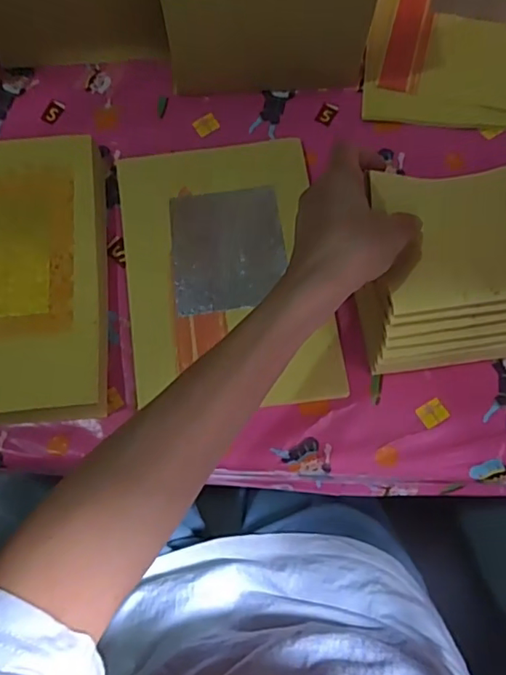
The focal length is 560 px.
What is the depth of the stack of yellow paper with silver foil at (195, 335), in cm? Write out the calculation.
Opposite edges: (266, 141), (266, 407)
True size ≈ 21.8 cm
Size in pixels = 407 − 141 = 266 px
Distance from the camera = focal length × true size ÷ size in pixels = 560 × 21.8 ÷ 266 = 45.9 cm
